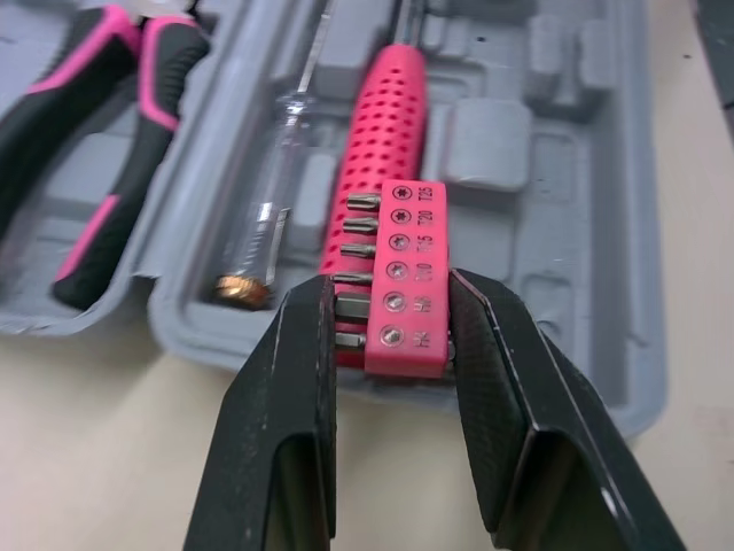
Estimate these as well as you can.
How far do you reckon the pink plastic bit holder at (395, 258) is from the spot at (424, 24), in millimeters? 101 millimeters
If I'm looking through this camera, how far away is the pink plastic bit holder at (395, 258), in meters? 0.098 meters
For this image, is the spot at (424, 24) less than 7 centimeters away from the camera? No
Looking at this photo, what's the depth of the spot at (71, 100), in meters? 0.143 meters
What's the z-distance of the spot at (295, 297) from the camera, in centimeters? 8.2 centimeters
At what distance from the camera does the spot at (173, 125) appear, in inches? 5.4 inches
